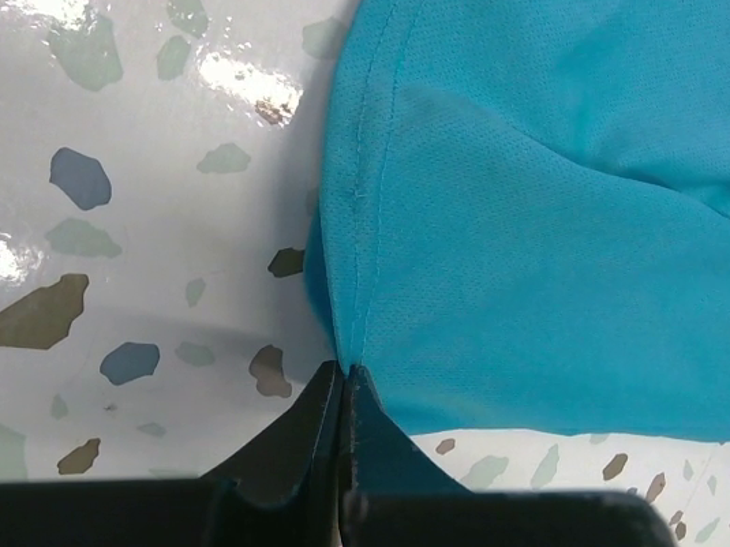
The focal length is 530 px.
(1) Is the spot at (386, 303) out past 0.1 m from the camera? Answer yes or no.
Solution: yes
